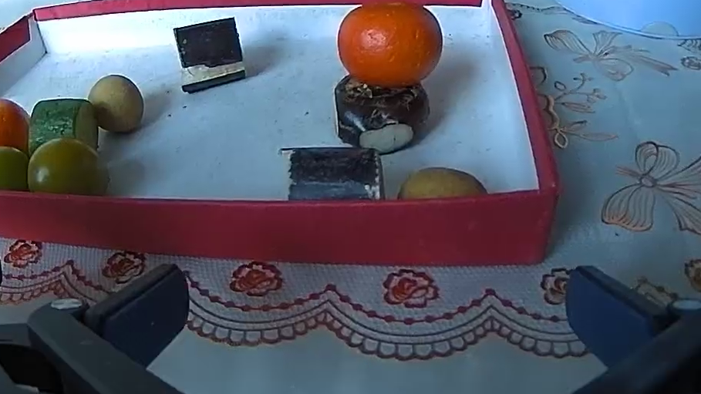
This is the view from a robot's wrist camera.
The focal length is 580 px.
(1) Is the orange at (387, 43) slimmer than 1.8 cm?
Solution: Nope.
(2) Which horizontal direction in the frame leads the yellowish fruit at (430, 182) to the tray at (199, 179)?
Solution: Left.
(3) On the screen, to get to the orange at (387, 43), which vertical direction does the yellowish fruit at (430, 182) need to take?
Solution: Up.
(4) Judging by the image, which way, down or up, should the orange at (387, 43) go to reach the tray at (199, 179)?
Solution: Down.
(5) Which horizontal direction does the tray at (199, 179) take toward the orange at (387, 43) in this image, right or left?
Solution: Right.
